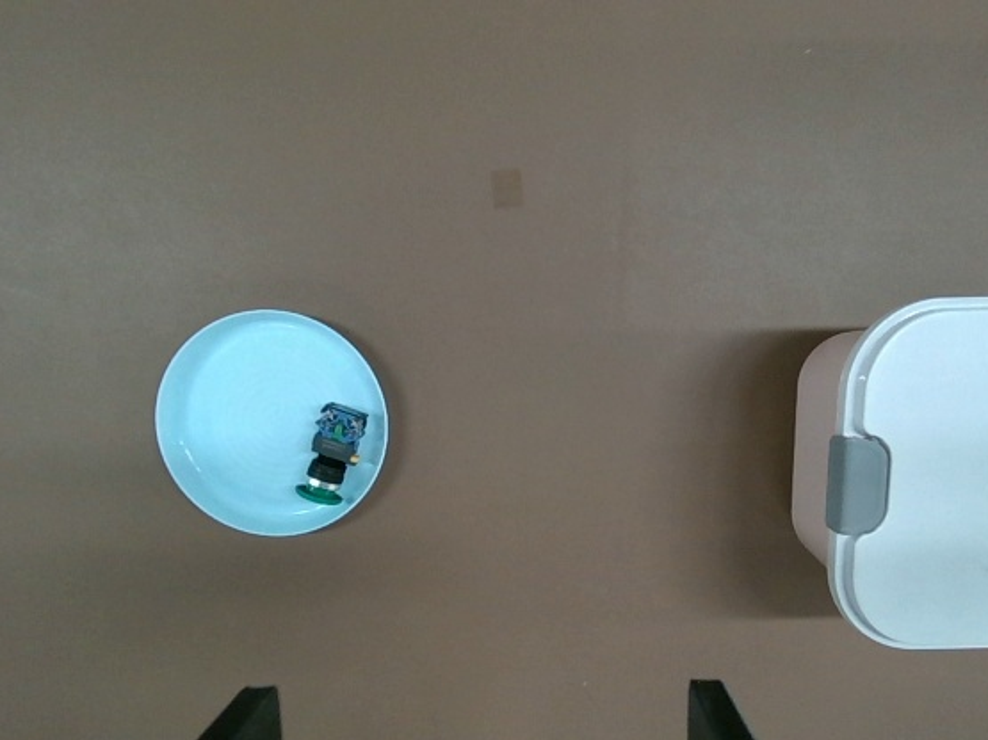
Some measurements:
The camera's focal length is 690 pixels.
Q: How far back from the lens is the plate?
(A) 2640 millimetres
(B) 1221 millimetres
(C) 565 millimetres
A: (C)
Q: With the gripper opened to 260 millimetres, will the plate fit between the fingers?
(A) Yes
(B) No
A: (A)
